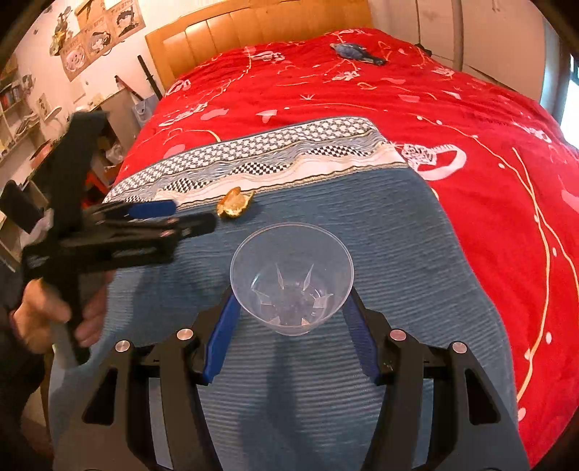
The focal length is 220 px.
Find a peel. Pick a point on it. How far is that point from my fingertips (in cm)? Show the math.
Where the fingertips would meet: at (293, 295), depth ≈ 12.9 cm
Peel: at (235, 207), depth ≈ 24.6 cm
Ahead = object depth - fingertip depth = 24.6 - 12.9 = 11.7 cm
Right of the fingertips ≈ -6.4 cm
Down from the fingertips ≈ -6.7 cm
Total distance = sqrt(ahead^2 + right^2 + down^2) = sqrt(11.7^2 + (-6.4)^2 + (-6.7)^2) = 14.9 cm
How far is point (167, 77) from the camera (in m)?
1.16
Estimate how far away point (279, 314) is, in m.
0.13
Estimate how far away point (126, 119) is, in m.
1.15
